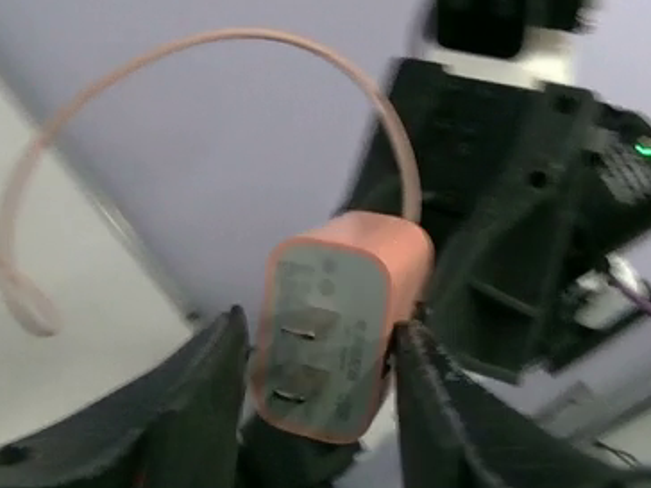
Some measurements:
* **deeper of the point at (292, 2) and the point at (519, 442):** The point at (292, 2).
* **the point at (571, 419) camera distance:** 0.79 m.
* **the point at (589, 444) distance from viewpoint:** 0.79 m.
* **depth of the point at (181, 326):** 0.76 m.
